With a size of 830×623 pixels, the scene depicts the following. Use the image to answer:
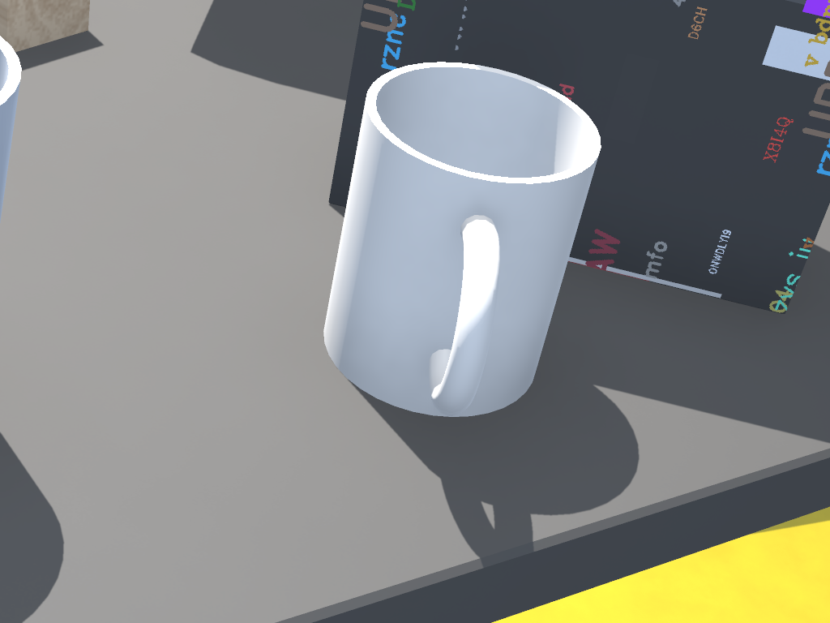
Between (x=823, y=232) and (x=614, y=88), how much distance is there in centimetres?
14.1

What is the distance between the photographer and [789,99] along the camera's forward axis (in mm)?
489

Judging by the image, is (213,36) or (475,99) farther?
(213,36)

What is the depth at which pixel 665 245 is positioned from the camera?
1.729ft

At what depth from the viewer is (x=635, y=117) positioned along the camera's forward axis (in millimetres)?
501

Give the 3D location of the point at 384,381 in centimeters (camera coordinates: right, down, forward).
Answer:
(-0.9, 2.1, 45.1)

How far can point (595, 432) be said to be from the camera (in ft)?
1.513

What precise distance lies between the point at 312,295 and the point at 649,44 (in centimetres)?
13.8

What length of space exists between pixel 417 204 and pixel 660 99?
12.2cm

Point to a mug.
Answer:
[449,220]

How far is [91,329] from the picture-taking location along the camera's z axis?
457 millimetres

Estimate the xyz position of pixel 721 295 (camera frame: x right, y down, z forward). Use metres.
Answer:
(0.111, -0.006, 0.535)

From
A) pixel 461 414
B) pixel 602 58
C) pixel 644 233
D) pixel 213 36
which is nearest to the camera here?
pixel 461 414

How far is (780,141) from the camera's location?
1.633ft

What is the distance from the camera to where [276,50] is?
0.632 meters

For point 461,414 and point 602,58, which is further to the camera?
point 602,58

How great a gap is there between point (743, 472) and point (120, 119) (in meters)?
0.267

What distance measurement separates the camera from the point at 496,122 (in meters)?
0.469
